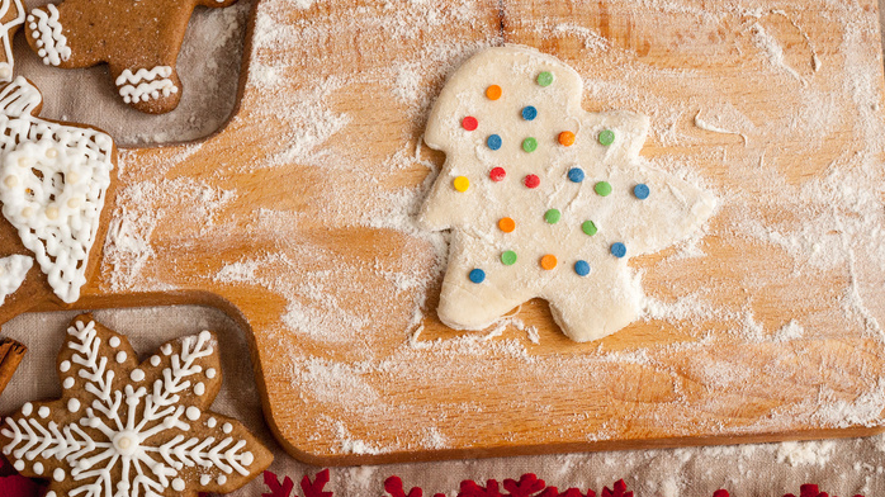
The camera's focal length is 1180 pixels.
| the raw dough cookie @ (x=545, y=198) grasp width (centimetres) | 8.1 |
